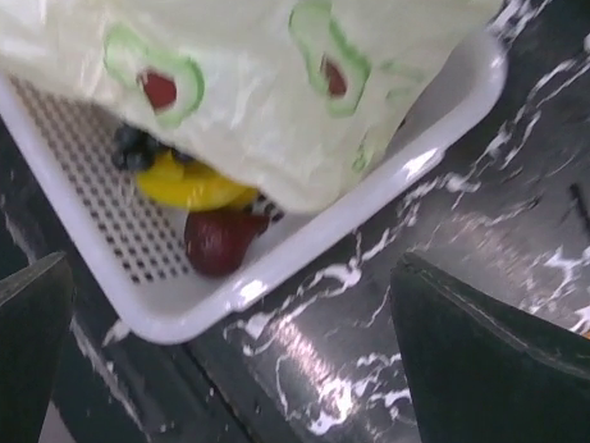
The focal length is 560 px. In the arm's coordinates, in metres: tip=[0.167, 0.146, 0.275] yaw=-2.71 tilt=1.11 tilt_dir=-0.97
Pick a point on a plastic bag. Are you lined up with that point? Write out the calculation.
Plastic bag: at (190, 0)
Spot straight below the gripper: (346, 292)
Offset right in the picture ≈ -0.037 m
Offset up in the picture ≈ 0.118 m
Picture right, in the arm's axes = (cos(yaw), sin(yaw)) = (cos(-2.71), sin(-2.71)) = (-0.908, -0.418)
Picture up, in the arm's axes = (-sin(yaw), cos(yaw)) = (0.418, -0.908)
Move = offset right × picture right + offset up × picture up = -0.037 × (-0.908, -0.418) + 0.118 × (0.418, -0.908) = (0.083, -0.092) m
New position = tip + move = (0.167, 0.146) + (0.083, -0.092) = (0.250, 0.054) m
Length of the move = √(0.083² + (-0.092)²) = 0.124 m
Lined up (within 0.02 m)? 0.124 ≥ 0.02, so no
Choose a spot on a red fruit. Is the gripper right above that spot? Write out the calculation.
Red fruit: at (223, 231)
Spot straight below the gripper: (346, 292)
Offset right in the picture ≈ -0.077 m
Offset up in the picture ≈ 0.042 m
Picture right, in the arm's axes = (cos(yaw), sin(yaw)) = (cos(-2.71), sin(-2.71)) = (-0.908, -0.418)
Picture up, in the arm's axes = (-sin(yaw), cos(yaw)) = (0.418, -0.908)
Move = offset right × picture right + offset up × picture up = -0.077 × (-0.908, -0.418) + 0.042 × (0.418, -0.908) = (0.087, -0.006) m
New position = tip + move = (0.167, 0.146) + (0.087, -0.006) = (0.254, 0.140) m
Length of the move = √(0.087² + (-0.006)²) = 0.087 m
Lined up (within 0.02 m)? 0.087 ≥ 0.02, so no
